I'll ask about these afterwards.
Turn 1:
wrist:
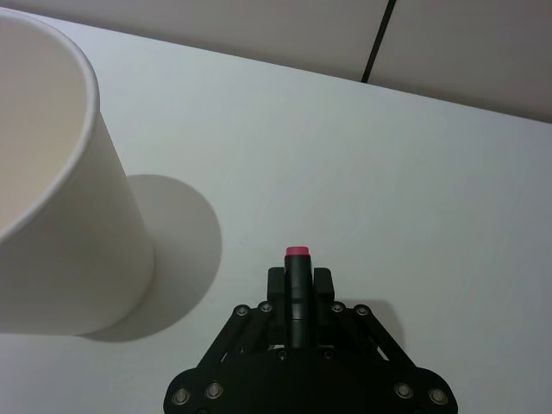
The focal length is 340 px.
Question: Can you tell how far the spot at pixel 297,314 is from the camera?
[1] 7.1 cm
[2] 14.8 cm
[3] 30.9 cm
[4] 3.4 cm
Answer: 2

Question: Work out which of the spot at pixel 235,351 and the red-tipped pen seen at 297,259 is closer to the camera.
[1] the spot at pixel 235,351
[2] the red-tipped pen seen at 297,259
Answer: 1

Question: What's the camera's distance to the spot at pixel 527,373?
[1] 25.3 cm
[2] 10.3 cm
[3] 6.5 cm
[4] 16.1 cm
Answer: 4

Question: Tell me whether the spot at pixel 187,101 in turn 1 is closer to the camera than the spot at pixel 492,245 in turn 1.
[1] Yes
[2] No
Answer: 2

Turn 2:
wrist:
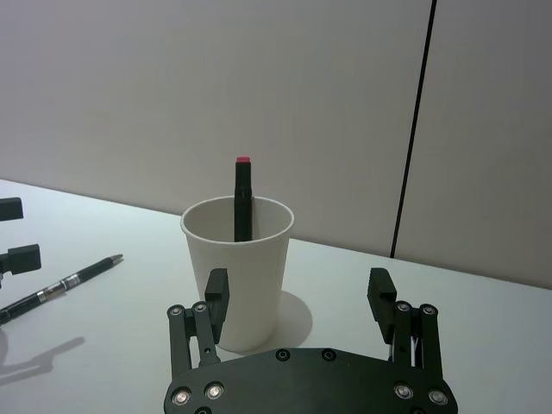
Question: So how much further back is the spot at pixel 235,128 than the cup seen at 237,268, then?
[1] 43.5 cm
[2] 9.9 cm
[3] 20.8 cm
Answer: 3

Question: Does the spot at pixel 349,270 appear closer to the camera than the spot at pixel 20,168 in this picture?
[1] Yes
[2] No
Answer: 1

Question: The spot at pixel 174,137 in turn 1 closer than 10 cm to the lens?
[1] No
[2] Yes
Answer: 1

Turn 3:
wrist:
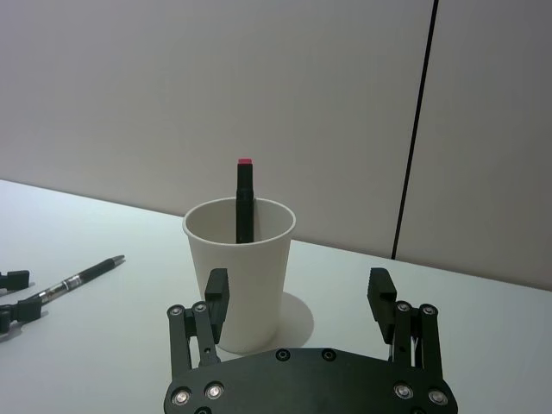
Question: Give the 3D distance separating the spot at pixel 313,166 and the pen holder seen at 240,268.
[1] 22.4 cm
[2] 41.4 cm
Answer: 1

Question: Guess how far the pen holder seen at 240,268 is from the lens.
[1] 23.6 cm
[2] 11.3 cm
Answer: 1

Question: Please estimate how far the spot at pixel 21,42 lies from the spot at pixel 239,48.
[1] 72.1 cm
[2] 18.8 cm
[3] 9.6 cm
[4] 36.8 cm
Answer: 4

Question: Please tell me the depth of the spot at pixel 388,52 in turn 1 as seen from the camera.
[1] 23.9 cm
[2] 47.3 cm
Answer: 1

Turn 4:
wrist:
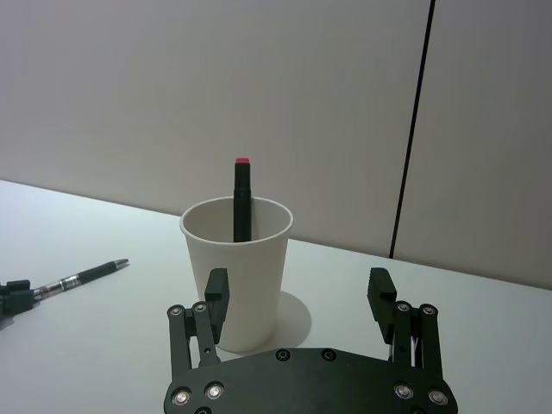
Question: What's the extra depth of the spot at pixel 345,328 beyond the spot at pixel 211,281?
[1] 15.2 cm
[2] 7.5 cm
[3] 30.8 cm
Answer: 1

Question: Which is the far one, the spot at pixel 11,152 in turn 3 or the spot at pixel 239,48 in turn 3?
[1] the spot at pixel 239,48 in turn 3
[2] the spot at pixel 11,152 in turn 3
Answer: 2

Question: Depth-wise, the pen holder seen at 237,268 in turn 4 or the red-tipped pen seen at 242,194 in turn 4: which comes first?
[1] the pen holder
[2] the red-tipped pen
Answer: 1

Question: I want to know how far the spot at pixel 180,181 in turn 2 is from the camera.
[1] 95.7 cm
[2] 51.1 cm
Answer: 2

